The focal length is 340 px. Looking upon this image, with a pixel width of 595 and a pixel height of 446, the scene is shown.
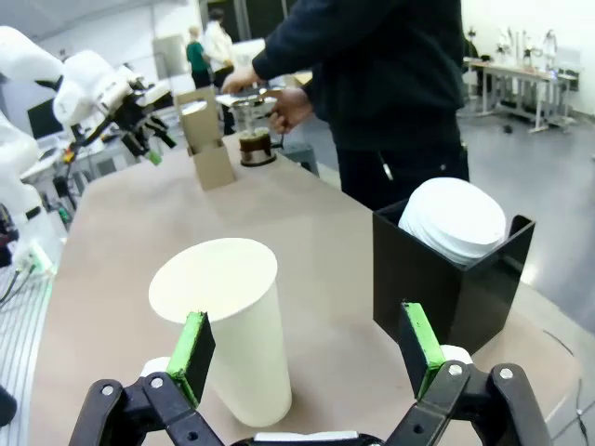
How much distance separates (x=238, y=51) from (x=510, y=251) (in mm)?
5425

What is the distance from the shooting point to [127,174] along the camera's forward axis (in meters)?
1.015

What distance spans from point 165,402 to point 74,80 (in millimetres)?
806

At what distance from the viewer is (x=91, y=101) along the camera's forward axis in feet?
2.095

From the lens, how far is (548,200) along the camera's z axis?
2.191 meters

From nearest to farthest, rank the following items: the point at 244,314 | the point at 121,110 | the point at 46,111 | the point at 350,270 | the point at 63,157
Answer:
the point at 244,314 < the point at 350,270 < the point at 121,110 < the point at 63,157 < the point at 46,111

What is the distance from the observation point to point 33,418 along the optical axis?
27.8 centimetres

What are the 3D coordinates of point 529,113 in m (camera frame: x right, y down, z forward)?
(3.361, -1.696, 3.884)

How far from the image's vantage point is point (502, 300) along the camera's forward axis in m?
0.287

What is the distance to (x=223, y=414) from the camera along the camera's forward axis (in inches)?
11.58

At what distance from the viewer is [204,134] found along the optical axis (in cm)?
80.7

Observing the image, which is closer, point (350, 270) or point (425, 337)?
point (425, 337)

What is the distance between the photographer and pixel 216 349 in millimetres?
207

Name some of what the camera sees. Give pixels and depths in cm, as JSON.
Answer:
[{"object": "cup", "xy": [233, 325], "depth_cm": 19.7}, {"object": "black box", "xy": [446, 280], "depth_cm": 23.8}]

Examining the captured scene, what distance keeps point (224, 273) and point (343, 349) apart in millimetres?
170

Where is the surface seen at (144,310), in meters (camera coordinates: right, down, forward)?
(-0.217, 0.114, 0.442)

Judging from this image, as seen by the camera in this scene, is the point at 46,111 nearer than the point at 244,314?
No

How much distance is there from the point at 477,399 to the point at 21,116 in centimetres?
688.8
